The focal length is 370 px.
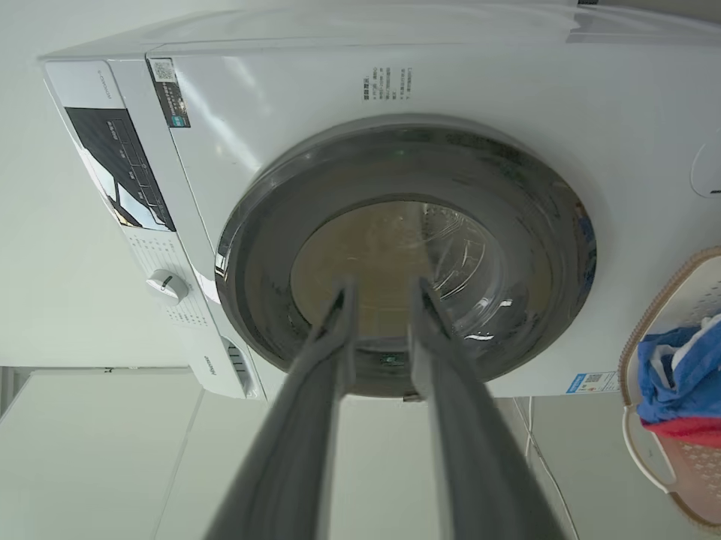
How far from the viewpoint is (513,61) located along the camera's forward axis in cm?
33.8

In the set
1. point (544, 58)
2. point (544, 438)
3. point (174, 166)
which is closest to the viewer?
point (544, 58)

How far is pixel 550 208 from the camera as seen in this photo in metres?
0.392

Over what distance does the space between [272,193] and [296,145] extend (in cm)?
6.0

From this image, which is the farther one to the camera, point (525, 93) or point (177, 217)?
point (177, 217)

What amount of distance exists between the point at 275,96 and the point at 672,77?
0.396 metres

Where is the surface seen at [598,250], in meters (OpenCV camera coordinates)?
(0.318, -0.027, 0.479)

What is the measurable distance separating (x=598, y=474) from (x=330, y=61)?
3.434ft

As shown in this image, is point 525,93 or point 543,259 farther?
point 543,259

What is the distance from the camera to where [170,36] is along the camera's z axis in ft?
1.438

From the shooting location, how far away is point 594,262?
1.435 feet

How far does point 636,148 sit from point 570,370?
42.7 cm

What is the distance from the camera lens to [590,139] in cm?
38.4

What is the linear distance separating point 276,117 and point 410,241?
0.798ft

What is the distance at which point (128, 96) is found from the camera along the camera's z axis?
37.3 centimetres

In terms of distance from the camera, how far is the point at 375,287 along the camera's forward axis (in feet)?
1.894

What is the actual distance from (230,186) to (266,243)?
0.077 meters

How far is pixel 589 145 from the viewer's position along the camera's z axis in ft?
1.274

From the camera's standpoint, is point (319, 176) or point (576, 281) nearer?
point (319, 176)

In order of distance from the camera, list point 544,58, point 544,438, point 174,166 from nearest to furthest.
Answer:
point 544,58 → point 174,166 → point 544,438

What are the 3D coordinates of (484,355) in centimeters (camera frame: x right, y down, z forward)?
(19.7, 13.6, 58.6)

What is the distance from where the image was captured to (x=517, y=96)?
1.175 feet

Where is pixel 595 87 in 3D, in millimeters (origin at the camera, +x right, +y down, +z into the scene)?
(232, -182, 351)
